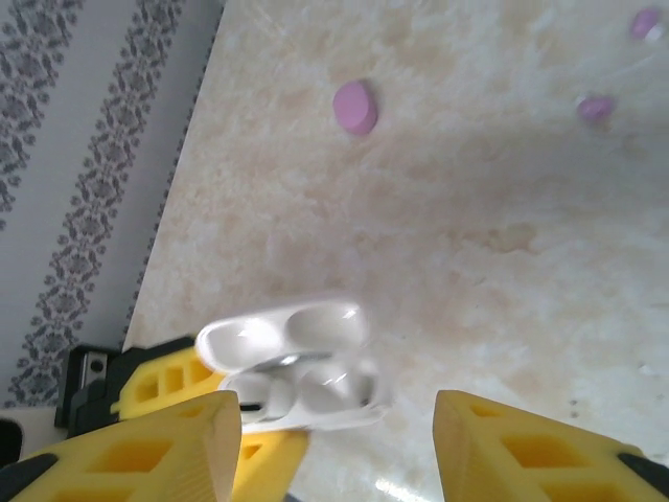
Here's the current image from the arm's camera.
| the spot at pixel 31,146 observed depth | 21.7 inches. |
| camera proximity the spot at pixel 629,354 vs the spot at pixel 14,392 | The spot at pixel 629,354. |
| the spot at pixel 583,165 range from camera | 12.7 inches. |
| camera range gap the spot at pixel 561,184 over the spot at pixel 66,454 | 10.4 inches. |
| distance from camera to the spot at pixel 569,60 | 13.7 inches. |
